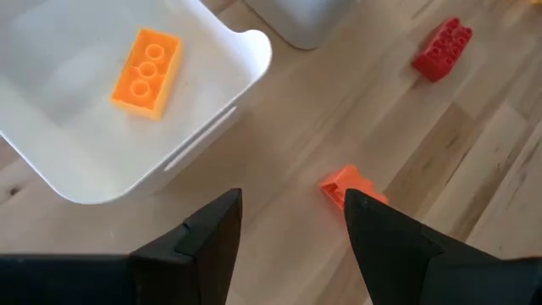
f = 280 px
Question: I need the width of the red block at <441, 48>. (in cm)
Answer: 3.5cm wide.

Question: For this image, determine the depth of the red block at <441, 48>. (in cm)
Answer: Somewhere near 27.2cm.

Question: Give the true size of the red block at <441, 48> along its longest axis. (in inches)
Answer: Roughly 2.6in.

